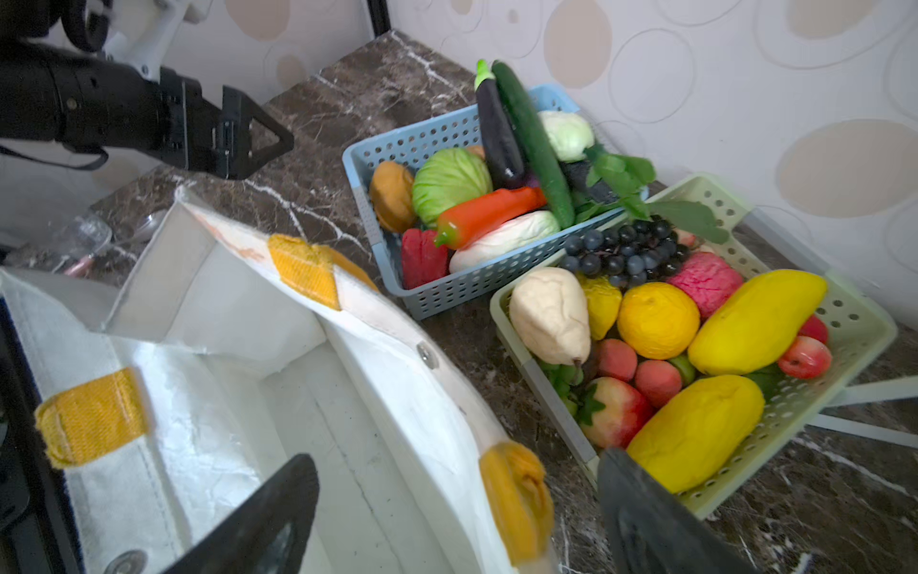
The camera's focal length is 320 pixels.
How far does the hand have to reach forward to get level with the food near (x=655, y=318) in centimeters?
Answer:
Roughly 18.7 centimetres
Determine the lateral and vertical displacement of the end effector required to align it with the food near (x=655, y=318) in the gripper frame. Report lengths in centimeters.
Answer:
Right 18.5 centimetres and down 7.2 centimetres
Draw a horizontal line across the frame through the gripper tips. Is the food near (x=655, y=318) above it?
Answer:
Yes
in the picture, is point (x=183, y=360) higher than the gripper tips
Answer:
Yes
